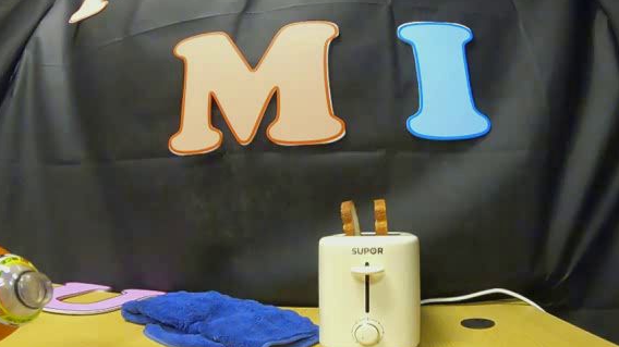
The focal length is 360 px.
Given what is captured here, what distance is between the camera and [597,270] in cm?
50.8

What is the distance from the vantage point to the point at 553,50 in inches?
23.49

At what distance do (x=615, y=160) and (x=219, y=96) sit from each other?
34.08 inches

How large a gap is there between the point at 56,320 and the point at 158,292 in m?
0.304

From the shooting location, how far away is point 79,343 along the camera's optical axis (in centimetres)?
38.6

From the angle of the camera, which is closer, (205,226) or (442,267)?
(442,267)

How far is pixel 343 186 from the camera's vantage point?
0.676 m

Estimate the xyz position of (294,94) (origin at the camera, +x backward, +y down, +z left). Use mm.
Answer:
(-702, -187, 32)

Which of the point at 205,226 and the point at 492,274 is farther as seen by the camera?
the point at 205,226

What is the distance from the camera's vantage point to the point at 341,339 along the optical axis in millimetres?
384

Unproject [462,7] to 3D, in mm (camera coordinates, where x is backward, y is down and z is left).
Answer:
(-669, -453, -335)

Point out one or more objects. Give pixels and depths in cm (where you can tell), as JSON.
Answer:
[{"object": "cream toaster", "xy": [368, 293], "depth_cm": 38.1}, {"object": "bottle", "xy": [4, 289]}, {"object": "blue cloth", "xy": [222, 323], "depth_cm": 43.5}, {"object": "pink letter", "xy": [86, 296], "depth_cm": 68.2}]

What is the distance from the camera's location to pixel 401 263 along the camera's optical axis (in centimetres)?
38.1

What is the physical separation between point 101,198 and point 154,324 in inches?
18.76

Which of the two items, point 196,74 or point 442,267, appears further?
point 196,74

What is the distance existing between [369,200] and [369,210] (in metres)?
0.022

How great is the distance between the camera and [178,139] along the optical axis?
0.740 m

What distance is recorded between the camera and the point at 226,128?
725 millimetres
